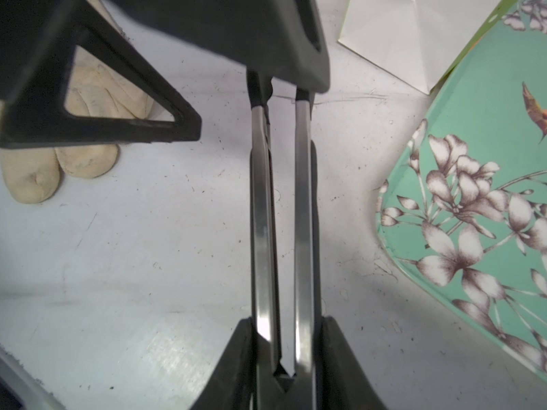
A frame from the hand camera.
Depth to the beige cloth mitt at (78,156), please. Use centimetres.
19.3 centimetres.
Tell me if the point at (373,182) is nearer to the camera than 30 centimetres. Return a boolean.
True
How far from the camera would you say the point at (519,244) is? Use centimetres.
16.6 centimetres.
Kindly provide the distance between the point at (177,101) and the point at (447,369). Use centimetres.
22.8 centimetres.
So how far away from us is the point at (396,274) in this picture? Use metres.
0.166 metres.
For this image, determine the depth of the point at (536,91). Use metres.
0.210 metres.
